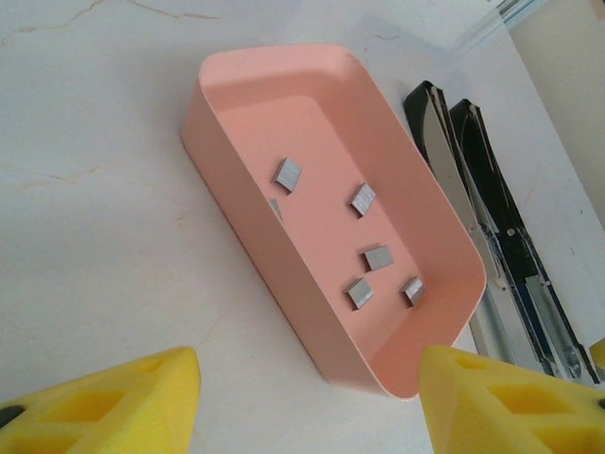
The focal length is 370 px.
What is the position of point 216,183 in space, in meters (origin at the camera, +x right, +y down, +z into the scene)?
(-0.042, -0.021, 0.181)

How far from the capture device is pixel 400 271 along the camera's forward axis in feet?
0.825

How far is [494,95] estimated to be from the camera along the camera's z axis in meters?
0.513

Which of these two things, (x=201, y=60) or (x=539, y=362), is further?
(x=539, y=362)

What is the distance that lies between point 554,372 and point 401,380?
0.158 metres

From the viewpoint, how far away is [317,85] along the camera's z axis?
0.251 metres

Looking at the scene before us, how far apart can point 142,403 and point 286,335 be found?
12.6 centimetres

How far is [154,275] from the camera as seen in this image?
16.0 centimetres

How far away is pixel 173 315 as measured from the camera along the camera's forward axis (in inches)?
6.23

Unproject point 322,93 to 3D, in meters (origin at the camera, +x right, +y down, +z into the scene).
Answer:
(0.014, -0.092, 0.257)

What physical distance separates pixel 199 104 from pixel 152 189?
4.6 centimetres

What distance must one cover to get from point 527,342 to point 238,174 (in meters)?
0.240

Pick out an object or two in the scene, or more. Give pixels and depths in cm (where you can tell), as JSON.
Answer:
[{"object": "pink tray", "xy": [247, 222], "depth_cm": 17.5}, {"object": "stapler", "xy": [492, 218]}]

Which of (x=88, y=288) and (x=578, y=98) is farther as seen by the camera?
(x=578, y=98)

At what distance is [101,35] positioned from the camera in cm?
18.7

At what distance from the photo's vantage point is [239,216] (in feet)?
0.580

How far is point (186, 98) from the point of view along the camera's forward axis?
20.3 centimetres

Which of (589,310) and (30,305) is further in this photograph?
(589,310)
